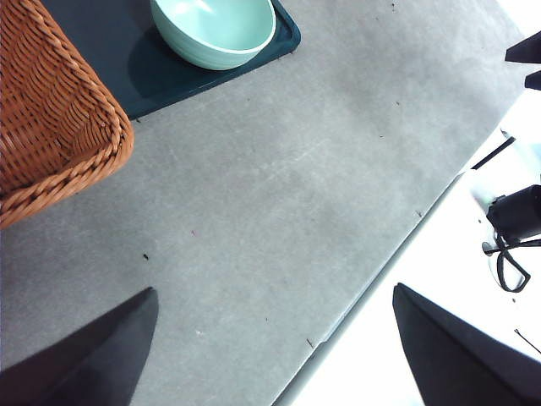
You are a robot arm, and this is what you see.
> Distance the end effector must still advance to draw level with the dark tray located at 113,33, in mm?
284 mm forward.
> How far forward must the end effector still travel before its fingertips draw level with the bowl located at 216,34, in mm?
340 mm more.
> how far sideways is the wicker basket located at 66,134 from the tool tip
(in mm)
Should be 158 mm to the left.
